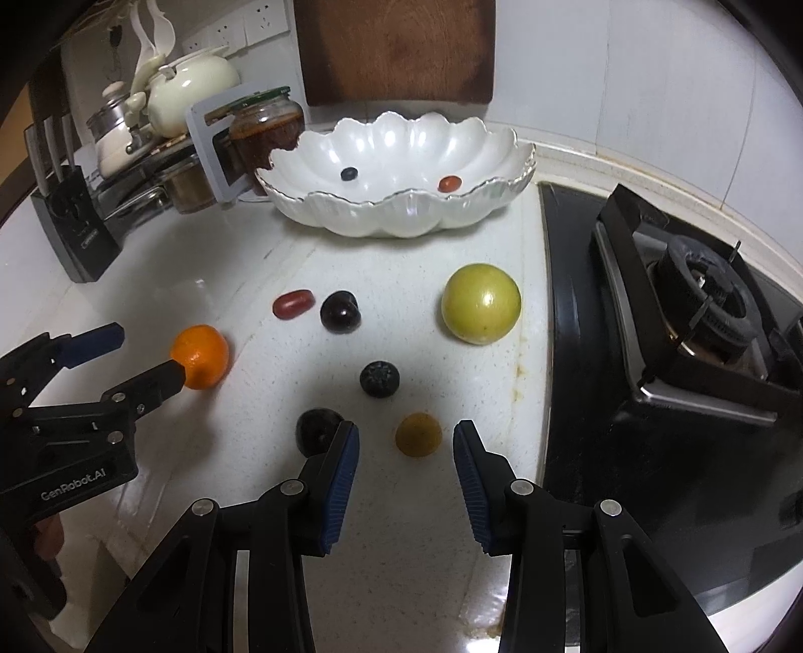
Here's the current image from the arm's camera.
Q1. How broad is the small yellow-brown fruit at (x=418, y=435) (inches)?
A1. 1.0 in

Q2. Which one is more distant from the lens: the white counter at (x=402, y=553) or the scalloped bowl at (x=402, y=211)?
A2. It would be the scalloped bowl.

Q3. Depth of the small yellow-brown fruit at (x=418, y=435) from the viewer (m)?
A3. Its depth is about 0.145 m.

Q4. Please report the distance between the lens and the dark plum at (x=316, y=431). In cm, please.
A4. Approximately 14.2 cm.

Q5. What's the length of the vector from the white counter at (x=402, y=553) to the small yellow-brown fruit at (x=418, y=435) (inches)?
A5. 2.4 in or so.

